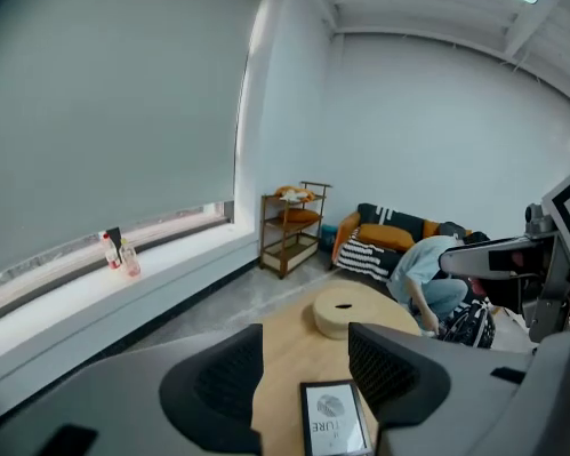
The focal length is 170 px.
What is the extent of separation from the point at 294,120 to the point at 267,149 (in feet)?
1.674

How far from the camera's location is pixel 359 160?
2.061 m

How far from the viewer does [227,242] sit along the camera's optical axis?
4.514 feet

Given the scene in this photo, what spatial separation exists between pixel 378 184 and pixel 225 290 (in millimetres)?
2125

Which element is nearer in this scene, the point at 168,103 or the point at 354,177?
the point at 168,103

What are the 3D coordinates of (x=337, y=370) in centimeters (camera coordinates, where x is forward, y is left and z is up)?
(41.7, -14.9, -43.8)

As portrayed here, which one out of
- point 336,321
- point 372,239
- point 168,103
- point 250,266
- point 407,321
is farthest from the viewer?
point 250,266

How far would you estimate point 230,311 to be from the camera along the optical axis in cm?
124.8

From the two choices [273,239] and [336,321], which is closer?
[336,321]

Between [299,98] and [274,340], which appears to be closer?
[274,340]

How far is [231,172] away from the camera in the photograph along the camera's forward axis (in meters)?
1.474

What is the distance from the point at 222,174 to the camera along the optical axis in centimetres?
139.9

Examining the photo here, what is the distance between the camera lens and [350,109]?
1.926m

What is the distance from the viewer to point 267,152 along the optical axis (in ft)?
4.857

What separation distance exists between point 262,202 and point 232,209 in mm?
324

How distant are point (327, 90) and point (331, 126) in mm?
515

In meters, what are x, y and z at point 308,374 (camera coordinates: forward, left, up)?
(0.411, -0.059, -0.431)

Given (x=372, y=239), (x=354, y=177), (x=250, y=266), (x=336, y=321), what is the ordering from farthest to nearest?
1. (x=354, y=177)
2. (x=250, y=266)
3. (x=372, y=239)
4. (x=336, y=321)

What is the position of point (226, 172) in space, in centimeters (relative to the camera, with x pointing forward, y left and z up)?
(143.5, 49.6, 47.3)

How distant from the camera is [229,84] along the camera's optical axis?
3.740 ft

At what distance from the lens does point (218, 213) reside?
177.6cm

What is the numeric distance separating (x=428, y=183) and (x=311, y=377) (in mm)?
2314

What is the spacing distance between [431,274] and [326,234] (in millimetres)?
1446
